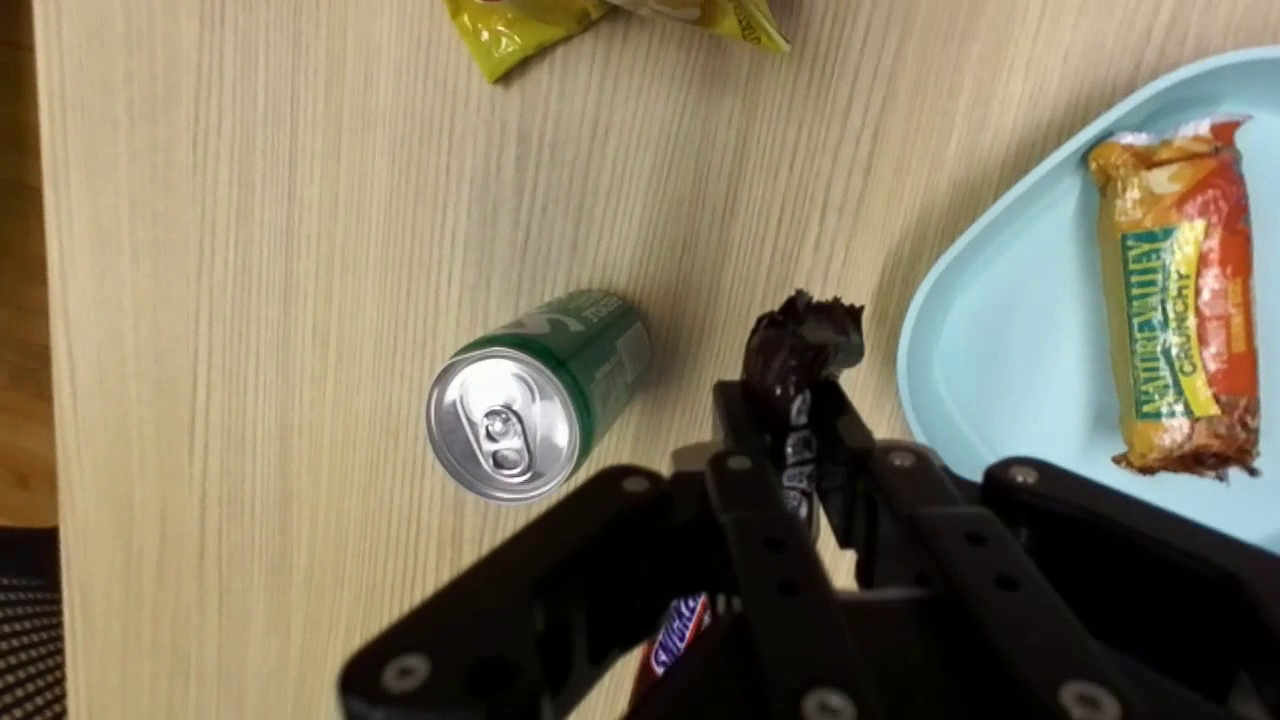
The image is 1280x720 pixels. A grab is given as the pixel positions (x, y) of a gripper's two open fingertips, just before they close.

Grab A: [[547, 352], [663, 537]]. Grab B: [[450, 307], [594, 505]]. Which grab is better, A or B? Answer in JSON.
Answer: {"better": "B", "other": "finger_hits_object"}

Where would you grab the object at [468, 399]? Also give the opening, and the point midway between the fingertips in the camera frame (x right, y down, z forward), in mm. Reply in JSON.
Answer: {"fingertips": [[469, 313], [602, 482]], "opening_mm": 77, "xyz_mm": [-40, 17, 261]}

